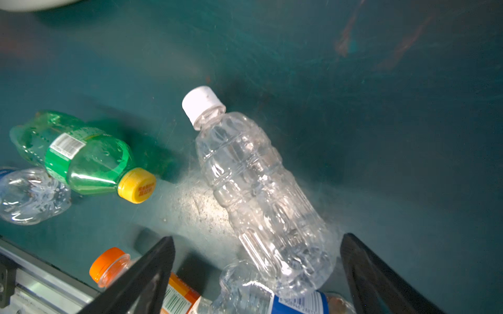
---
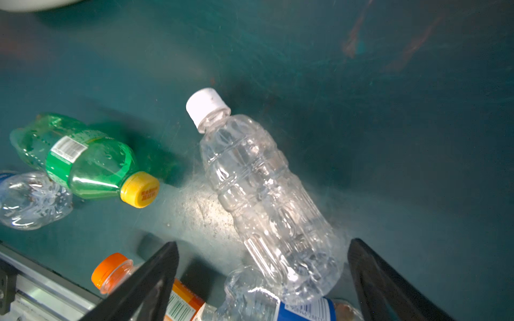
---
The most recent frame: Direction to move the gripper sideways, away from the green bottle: right.
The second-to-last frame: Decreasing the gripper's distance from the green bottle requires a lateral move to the left.
